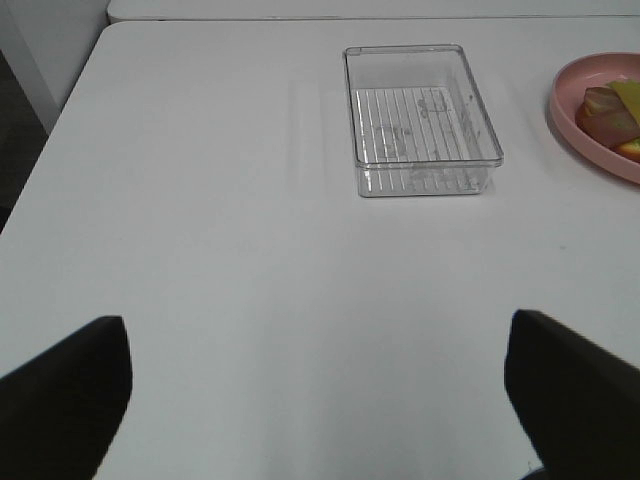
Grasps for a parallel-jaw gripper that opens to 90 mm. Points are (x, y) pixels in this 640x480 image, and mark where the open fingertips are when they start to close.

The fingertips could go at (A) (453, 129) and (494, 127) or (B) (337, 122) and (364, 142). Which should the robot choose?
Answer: A

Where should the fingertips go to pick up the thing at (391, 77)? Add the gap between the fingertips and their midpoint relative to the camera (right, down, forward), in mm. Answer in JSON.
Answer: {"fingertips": [[332, 128], [368, 129]], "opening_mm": 38, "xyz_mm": [34, -95, 525]}

